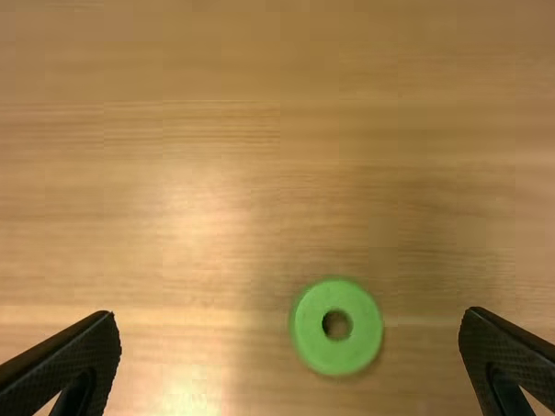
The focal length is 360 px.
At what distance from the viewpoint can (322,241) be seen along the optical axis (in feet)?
0.76

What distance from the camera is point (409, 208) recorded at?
237 millimetres

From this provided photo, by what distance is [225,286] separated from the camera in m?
0.22

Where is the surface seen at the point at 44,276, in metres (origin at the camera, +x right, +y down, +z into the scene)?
(-0.146, 0.043, 0.226)

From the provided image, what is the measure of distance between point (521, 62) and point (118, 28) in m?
0.32

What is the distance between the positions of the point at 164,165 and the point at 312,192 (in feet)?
0.34

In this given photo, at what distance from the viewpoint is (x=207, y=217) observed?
0.24 meters

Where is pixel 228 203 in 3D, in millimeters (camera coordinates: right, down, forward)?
(-33, -3, 240)

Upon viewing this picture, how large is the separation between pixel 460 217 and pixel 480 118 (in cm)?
8.0

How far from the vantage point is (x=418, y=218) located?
23.5 cm

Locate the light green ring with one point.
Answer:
(335, 355)

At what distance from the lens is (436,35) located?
0.930ft

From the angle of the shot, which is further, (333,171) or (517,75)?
(517,75)

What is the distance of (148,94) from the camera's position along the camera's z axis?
269 millimetres

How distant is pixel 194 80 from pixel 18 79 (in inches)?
5.34

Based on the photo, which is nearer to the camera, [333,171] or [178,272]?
[178,272]

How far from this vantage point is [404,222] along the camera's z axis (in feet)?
0.77
